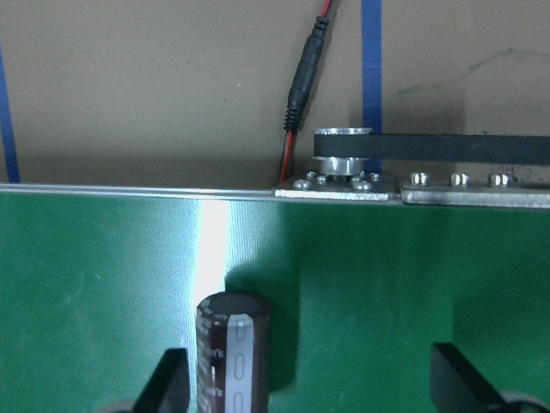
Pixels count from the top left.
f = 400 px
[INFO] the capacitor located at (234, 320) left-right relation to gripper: left
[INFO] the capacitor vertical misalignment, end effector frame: up: 1.6cm
